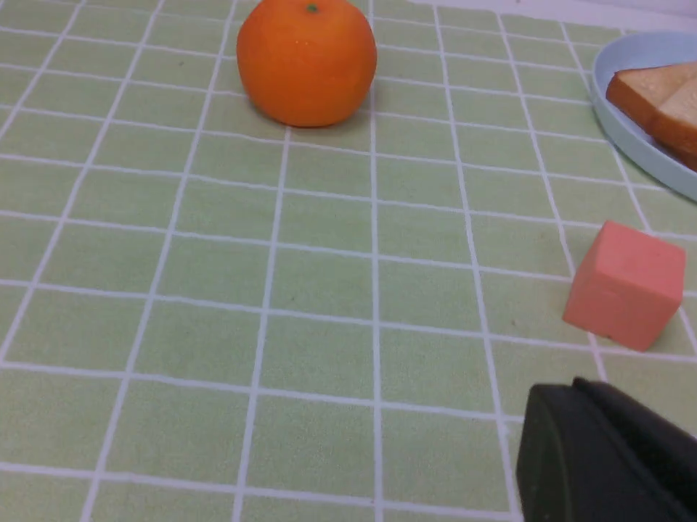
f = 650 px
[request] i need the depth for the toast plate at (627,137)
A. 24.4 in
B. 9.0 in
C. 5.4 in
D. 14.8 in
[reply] D
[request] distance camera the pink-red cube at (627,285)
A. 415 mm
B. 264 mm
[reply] B
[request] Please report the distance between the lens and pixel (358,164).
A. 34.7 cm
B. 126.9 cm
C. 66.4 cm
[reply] A
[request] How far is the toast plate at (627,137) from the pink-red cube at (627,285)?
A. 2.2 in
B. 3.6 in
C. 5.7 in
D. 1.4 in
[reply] C
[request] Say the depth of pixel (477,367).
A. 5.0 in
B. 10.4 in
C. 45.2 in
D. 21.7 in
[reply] B
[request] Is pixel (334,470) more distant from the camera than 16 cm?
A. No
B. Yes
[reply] B
